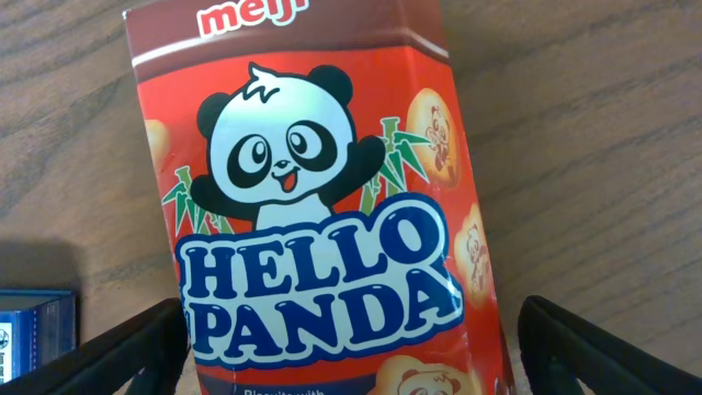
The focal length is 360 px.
In the tool frame, the Hello Panda box near <305, 127> is offset from the fingertips by 8 mm to the left, 54 mm up and 1 mm back.
Only counting the approach direction, the blue box near <37, 312> is forward of the fingertip plane by 9 mm.
For alignment with the blue box near <37, 312>, the direction of travel is left.
